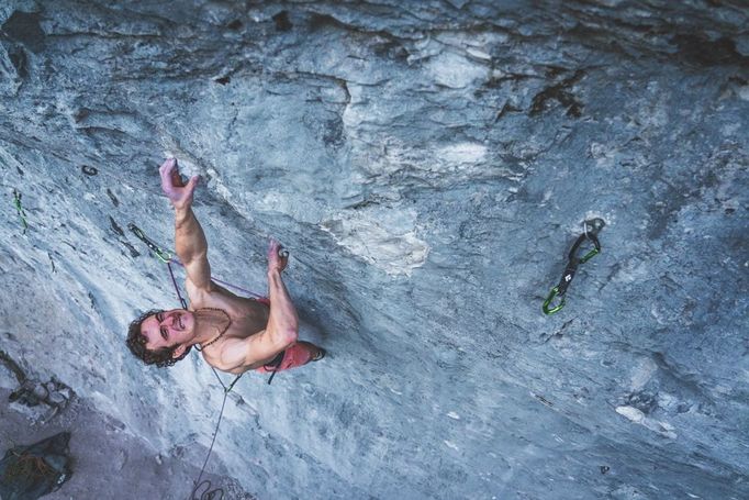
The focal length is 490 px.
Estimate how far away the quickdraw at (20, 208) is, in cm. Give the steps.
Edge pixels: (15, 189), (24, 233)
True size ≈ 29.4 cm
Apparent size = √((24 − 15)² + (233 − 189)²) = 45 px
Distance from the camera = focal length × true size / apparent size = 490 × 29.4 / 45 = 320.1 cm
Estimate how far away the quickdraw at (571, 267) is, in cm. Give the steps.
Edge pixels: (601, 218), (553, 314)
True size ≈ 39.1 cm
Apparent size = √((601 − 553)² + (314 − 218)²) = 107 px
Distance from the camera = focal length × true size / apparent size = 490 × 39.1 / 107 = 179.1 cm
